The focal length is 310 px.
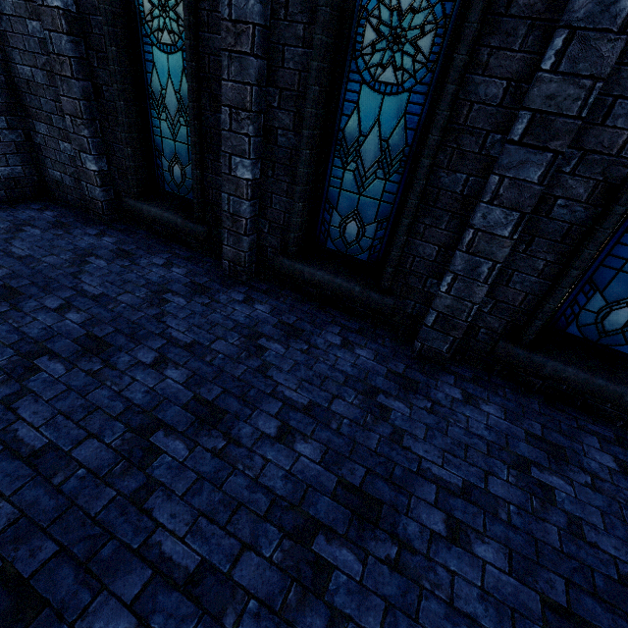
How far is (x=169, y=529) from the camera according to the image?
2.08 metres

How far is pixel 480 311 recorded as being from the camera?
3625 millimetres

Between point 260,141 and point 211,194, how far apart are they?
121 centimetres

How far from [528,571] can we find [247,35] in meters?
5.17

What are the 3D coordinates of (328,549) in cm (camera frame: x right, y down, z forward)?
(10, 160, 213)

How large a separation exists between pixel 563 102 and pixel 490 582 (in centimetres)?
349

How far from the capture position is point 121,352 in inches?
127

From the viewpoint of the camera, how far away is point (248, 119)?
11.6 feet

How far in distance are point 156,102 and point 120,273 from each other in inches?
100

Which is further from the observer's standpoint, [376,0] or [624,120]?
[376,0]

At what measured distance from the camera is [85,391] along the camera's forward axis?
2811mm

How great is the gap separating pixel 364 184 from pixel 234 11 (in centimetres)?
211

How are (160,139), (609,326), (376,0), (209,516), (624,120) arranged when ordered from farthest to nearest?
(160,139) > (609,326) > (376,0) > (624,120) > (209,516)

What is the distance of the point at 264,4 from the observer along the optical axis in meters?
3.06

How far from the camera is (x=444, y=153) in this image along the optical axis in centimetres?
308

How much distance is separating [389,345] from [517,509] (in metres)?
2.02

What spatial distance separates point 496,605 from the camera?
203cm

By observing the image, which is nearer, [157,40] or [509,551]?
[509,551]

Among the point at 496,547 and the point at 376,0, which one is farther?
the point at 376,0

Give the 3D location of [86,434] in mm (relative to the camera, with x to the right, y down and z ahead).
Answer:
(-1809, 957, 2500)

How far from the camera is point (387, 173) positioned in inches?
142

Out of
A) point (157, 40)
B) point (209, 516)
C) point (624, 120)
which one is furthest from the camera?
point (157, 40)

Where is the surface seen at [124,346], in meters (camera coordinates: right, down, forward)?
(-2.00, 0.35, 3.31)
